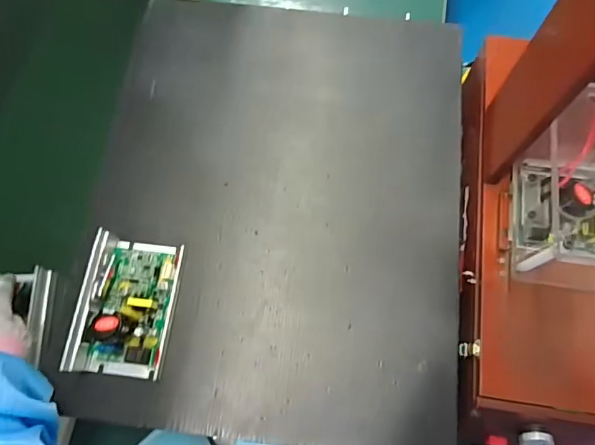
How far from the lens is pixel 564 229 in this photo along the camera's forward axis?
40.2 centimetres

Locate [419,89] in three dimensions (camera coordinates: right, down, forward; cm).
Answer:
(14.5, -16.0, 53.8)

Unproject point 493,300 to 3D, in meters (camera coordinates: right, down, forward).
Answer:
(0.188, 0.074, 0.432)

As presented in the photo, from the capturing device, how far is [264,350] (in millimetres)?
445

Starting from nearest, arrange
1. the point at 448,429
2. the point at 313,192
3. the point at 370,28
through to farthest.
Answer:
1. the point at 448,429
2. the point at 313,192
3. the point at 370,28

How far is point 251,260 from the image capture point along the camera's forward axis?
0.473m

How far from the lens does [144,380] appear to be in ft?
1.451

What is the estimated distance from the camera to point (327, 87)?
55.4 cm

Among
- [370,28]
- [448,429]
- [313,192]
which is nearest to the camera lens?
[448,429]

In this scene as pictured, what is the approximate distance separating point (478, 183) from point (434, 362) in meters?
0.189

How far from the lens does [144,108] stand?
527 mm

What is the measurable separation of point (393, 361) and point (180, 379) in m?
0.207

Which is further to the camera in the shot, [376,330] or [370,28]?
[370,28]

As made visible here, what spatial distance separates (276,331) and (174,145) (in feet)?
0.777

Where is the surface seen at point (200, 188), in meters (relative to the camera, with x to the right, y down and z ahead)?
(-0.106, -0.038, 0.498)

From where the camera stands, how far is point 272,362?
443mm

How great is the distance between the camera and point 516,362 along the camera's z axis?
42.3 centimetres

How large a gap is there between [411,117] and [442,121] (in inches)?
1.43

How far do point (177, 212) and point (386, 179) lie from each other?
232 millimetres

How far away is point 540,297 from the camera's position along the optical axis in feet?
1.374

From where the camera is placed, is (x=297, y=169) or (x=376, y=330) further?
(x=297, y=169)

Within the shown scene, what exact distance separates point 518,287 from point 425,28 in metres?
0.331
